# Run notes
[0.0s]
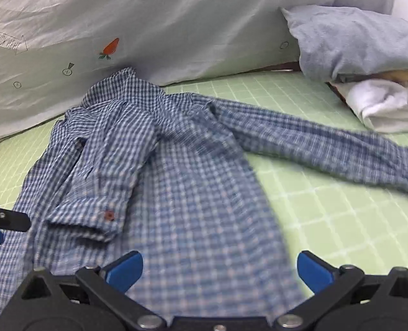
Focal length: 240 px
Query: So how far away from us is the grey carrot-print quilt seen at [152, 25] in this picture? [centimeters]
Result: 47.9
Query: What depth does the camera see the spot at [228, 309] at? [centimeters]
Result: 18.0
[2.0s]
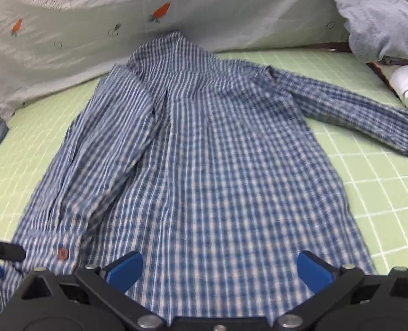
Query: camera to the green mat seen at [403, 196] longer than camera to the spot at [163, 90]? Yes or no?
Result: No.
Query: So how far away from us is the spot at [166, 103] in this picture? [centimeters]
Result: 40.5
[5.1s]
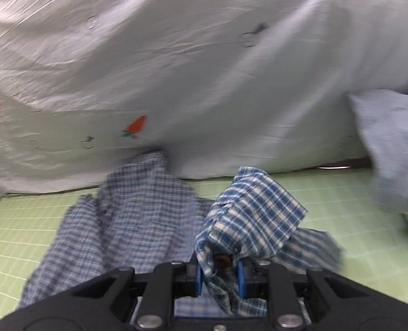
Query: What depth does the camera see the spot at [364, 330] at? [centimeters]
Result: 3.8
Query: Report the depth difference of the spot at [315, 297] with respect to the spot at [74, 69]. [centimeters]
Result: -32.4
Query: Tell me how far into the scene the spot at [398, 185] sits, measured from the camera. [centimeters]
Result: 23.2
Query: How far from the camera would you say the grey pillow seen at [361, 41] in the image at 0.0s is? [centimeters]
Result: 31.8
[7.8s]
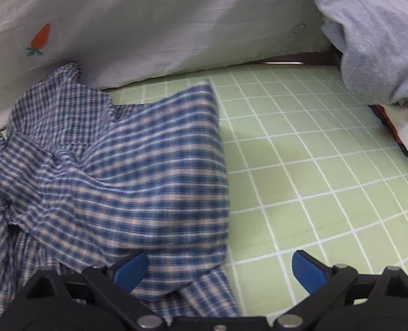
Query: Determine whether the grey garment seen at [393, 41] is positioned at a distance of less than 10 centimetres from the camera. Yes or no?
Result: No.
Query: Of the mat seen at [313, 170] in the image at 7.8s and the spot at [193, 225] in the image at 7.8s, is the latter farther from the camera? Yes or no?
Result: No.
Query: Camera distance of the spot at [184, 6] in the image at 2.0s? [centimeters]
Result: 48.9
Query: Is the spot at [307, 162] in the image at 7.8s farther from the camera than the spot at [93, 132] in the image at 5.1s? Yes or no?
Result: No.
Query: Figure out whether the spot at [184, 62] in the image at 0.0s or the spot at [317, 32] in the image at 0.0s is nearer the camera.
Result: spot at [317, 32] in the image at 0.0s
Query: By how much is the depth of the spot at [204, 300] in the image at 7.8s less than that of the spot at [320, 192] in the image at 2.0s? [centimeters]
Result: 7.8
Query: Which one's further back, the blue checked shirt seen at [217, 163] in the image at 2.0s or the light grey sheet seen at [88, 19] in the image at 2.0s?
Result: light grey sheet
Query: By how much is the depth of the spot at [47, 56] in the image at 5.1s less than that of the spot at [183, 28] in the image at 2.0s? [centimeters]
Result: 16.0
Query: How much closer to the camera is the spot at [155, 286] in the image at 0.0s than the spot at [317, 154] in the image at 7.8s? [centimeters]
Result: 4.1
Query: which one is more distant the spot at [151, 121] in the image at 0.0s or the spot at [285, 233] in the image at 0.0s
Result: spot at [151, 121] in the image at 0.0s
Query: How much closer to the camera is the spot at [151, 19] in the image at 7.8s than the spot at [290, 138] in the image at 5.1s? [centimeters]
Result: 11.9
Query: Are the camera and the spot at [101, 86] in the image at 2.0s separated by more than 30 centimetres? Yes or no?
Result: Yes.
